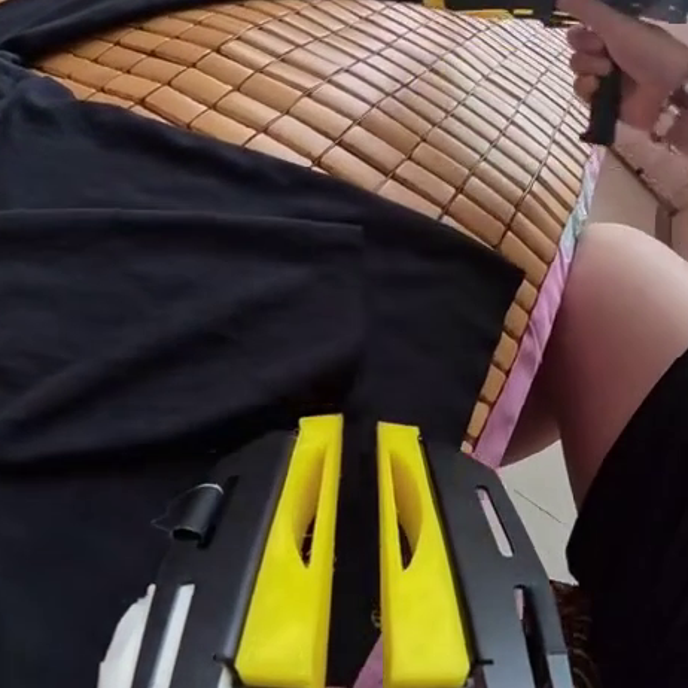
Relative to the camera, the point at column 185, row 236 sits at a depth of 17.7cm.
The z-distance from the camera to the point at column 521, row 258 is 25.2cm.
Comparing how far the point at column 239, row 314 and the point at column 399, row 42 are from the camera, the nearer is the point at column 239, row 314.
